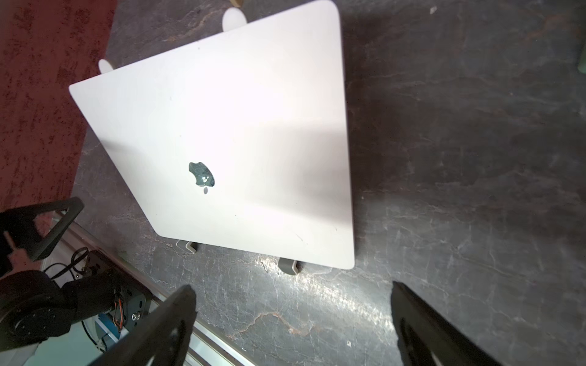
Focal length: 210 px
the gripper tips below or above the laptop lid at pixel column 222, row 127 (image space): below
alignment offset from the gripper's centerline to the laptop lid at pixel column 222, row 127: 6 cm left and 5 cm up
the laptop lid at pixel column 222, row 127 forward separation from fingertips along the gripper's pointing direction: 12 cm
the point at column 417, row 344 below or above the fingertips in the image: below
